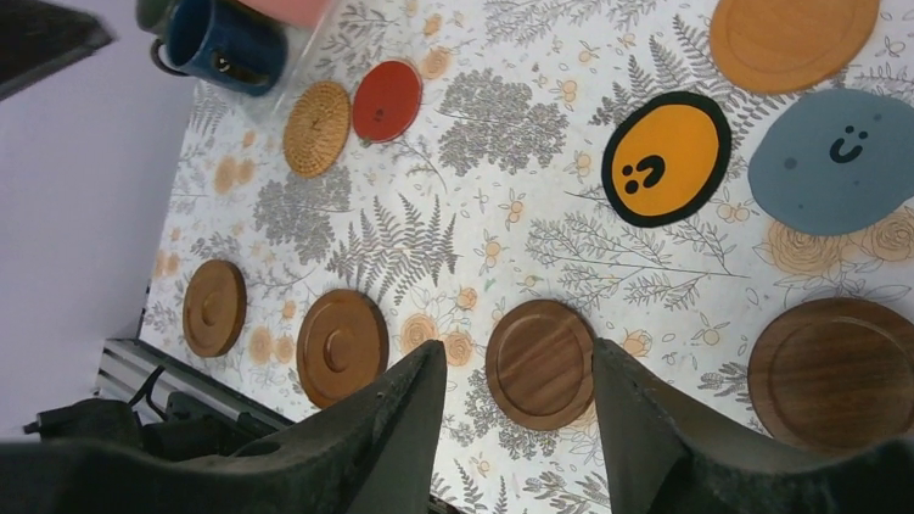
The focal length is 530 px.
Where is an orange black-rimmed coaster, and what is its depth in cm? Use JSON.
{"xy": [668, 150], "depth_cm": 34.1}
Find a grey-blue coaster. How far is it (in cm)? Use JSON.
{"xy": [844, 162], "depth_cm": 29.0}
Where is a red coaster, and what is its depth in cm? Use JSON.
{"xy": [388, 95], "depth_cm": 48.3}
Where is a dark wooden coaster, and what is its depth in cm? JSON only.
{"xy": [847, 376], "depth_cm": 27.3}
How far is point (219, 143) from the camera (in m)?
0.63
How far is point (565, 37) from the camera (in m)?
0.40
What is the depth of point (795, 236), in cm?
29.9
